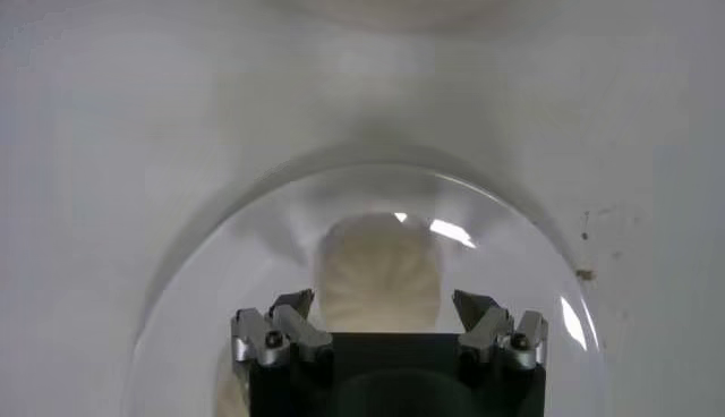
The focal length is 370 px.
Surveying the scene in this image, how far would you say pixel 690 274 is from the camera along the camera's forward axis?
0.297m

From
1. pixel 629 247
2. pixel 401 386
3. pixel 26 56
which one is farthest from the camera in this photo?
pixel 629 247

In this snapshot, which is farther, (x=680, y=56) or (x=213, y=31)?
(x=680, y=56)

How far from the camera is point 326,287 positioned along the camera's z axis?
0.249 meters

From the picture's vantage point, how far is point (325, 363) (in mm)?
145

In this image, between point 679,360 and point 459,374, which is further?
point 679,360

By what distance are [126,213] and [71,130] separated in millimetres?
64

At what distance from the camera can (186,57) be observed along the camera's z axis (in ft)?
0.816

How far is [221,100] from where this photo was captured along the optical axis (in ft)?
0.824

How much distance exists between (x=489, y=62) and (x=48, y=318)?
349mm

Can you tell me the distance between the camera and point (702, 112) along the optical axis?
0.300 metres

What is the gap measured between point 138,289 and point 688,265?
1.357ft

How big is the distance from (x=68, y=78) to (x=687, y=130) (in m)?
0.458

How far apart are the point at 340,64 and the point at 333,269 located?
0.143 m

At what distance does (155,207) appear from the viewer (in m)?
0.245

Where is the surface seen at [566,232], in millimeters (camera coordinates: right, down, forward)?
(153, 17, 282)

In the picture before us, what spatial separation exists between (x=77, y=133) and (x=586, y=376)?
0.384 meters

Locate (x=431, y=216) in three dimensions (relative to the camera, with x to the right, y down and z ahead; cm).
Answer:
(4.3, 0.5, 24.8)

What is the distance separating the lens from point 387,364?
0.144m

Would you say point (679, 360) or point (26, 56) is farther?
point (679, 360)

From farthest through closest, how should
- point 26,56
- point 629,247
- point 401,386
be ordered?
point 629,247, point 26,56, point 401,386

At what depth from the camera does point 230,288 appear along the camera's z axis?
0.779 feet

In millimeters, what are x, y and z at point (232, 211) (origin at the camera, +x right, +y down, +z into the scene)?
(-91, 1, 251)
